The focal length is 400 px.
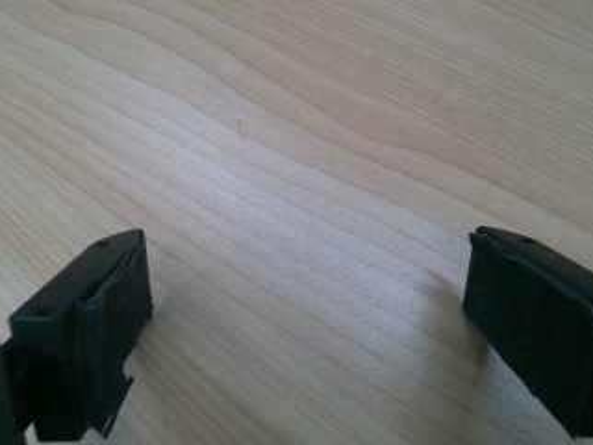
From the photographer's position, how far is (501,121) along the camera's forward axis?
13.8cm

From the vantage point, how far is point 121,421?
0.089 meters

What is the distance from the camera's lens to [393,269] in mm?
111

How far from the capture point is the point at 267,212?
0.117 metres

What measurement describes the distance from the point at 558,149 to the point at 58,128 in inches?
6.41

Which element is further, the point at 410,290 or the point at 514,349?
the point at 410,290

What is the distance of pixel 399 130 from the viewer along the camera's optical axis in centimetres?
13.4

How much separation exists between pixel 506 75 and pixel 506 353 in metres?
0.110

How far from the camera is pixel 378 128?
134 mm

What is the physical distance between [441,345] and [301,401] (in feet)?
0.123

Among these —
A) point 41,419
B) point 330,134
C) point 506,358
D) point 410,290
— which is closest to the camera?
point 41,419

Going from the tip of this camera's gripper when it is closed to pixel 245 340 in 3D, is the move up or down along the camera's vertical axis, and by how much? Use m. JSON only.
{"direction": "down", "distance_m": 0.023}

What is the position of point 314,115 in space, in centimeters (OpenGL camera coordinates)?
(0.6, 3.6, -13.6)

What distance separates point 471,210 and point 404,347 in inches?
1.84

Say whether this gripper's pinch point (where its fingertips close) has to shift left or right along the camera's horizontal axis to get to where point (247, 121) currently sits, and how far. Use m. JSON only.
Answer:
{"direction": "left", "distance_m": 0.018}

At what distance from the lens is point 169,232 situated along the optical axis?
0.112m

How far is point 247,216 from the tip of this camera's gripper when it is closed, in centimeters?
1.8

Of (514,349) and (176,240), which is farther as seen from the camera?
(176,240)

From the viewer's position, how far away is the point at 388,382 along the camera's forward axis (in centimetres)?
9.7

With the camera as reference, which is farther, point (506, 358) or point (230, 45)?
point (230, 45)

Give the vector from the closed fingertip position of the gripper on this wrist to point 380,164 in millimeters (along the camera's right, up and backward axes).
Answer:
(24, 25, -15)

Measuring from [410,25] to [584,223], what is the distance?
96mm

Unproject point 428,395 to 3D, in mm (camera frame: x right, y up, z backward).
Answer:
(31, -41, -96)

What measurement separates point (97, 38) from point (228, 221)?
9.8 cm

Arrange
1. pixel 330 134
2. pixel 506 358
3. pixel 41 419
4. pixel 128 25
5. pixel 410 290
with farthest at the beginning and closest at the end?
pixel 128 25, pixel 330 134, pixel 410 290, pixel 506 358, pixel 41 419

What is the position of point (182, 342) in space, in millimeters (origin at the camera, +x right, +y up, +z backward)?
(-28, -30, -98)

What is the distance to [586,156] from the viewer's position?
0.133 m
